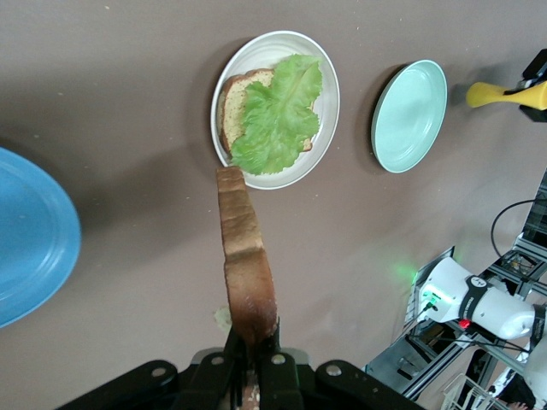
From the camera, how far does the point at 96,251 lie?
0.38 m

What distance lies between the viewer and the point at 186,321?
0.50m

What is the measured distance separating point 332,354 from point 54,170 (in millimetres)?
730

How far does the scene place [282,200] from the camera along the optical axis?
515 mm

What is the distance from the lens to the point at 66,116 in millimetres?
310

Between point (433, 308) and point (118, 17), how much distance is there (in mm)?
1007

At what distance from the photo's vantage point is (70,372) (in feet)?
1.38

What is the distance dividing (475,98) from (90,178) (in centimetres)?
66.6

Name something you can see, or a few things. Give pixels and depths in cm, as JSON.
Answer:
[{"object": "held slice", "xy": [243, 247], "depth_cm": 14.9}, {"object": "lettuce", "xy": [277, 116], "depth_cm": 40.1}]

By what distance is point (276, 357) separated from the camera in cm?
11.8

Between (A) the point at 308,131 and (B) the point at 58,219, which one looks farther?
(A) the point at 308,131

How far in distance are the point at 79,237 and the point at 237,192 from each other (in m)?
0.23

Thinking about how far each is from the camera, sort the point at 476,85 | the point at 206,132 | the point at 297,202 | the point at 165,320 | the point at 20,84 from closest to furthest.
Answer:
the point at 20,84 → the point at 206,132 → the point at 165,320 → the point at 297,202 → the point at 476,85

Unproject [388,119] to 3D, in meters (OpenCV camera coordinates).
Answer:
(0.194, -0.156, 0.573)

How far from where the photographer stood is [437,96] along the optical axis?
0.61 meters

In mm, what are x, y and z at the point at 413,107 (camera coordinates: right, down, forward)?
(249, -185, 601)

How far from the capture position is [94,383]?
44.6 cm

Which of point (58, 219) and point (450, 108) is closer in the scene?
point (58, 219)
